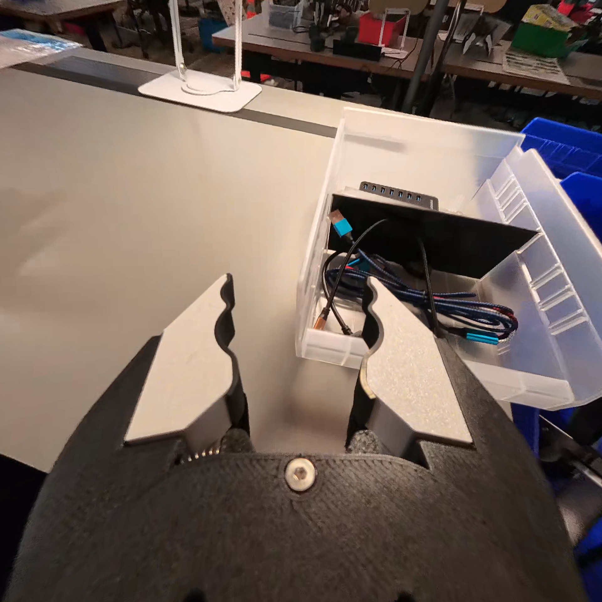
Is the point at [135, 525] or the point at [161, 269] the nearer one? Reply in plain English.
Pretty sure it's the point at [135, 525].

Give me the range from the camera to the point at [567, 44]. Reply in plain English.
The camera is 1382 millimeters from the point at [567, 44].

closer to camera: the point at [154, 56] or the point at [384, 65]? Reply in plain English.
The closer one is the point at [384, 65].

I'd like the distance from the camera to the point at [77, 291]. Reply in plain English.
It's 255 millimeters away.

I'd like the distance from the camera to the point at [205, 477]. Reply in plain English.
It's roughly 50 millimeters from the lens.

